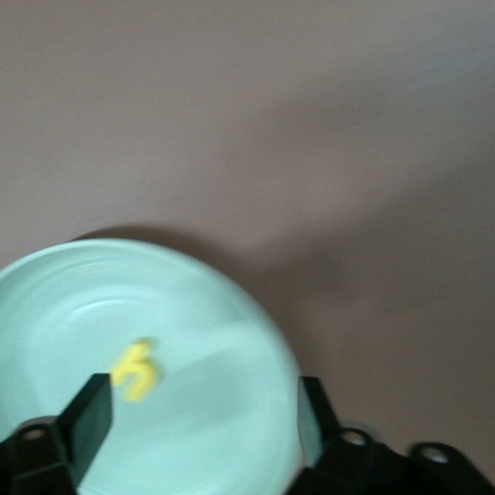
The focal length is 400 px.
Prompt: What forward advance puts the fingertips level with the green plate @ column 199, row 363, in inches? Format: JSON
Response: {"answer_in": 2.7}

